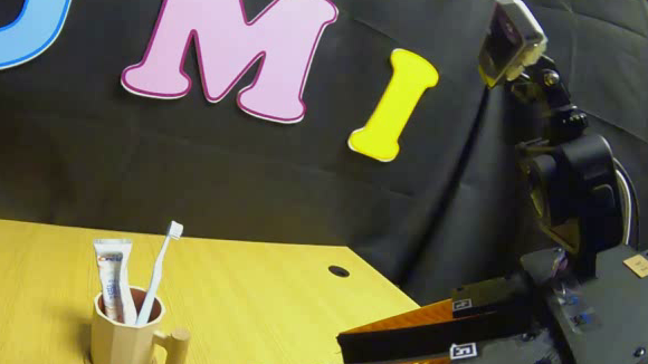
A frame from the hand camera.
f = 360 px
Q1. Find the distance between pixel (449, 28) and the white toothpaste tube at pixel (113, 280). [centimetres]
A1. 97.1

Q2. Find which of pixel (158, 237) and pixel (83, 173) lies farther from the camera.
A2. pixel (158, 237)

Q3. Pixel (118, 226) is how far from the camera? [centimetres]
A3. 62.9

Q4. Depth estimate for the white toothpaste tube at pixel (113, 280), please. [centimetres]
A4. 31.6

Q5. does the camera sit more than 100 cm from pixel (335, 48)
A5. No

Q6. camera to pixel (41, 138) distance pls
[centimetres]
A6. 46.2

Q7. Please determine whether pixel (449, 28) is closer to the camera than pixel (294, 306).
A7. No

